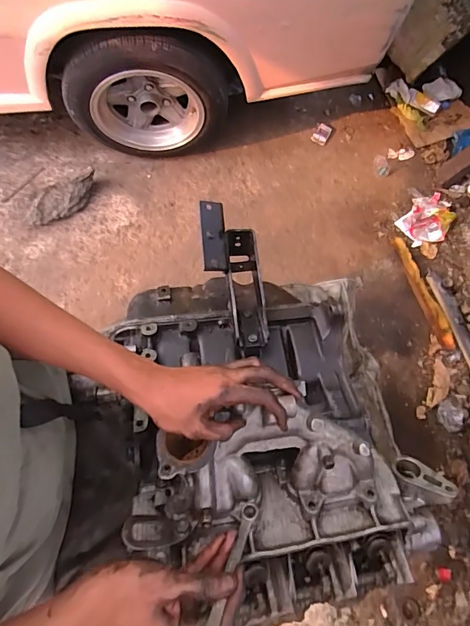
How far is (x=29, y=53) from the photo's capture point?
1.090m

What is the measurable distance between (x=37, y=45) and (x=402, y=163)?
131.2 cm

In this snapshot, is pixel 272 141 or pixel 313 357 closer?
pixel 313 357

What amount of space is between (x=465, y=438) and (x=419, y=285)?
1.576ft

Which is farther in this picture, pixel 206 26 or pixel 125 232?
pixel 125 232

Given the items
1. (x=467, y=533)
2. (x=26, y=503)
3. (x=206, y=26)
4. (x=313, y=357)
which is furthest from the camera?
(x=467, y=533)

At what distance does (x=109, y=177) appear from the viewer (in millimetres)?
1458

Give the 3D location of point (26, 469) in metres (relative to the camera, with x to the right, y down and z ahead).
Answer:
(-0.193, 0.140, 0.429)

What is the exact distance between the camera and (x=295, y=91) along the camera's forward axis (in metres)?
1.273

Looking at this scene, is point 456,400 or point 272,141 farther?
point 272,141

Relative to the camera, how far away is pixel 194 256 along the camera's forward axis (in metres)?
1.438

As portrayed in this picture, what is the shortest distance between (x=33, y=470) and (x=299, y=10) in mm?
1132

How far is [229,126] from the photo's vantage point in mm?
1601

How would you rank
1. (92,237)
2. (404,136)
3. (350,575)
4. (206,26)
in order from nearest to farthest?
1. (350,575)
2. (206,26)
3. (92,237)
4. (404,136)

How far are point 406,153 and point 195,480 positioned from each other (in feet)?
5.099

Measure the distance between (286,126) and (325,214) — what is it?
1.380 feet

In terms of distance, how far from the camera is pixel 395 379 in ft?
4.337

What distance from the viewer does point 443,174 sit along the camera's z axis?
150.4 centimetres

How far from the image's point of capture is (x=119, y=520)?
74.8 cm

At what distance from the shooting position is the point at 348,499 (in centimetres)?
51.3

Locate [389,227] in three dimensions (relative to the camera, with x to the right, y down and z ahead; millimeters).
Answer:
(575, -329, 1470)

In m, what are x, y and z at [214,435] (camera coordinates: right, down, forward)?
(-0.019, 0.119, 0.452)

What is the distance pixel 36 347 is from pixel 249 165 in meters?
1.284
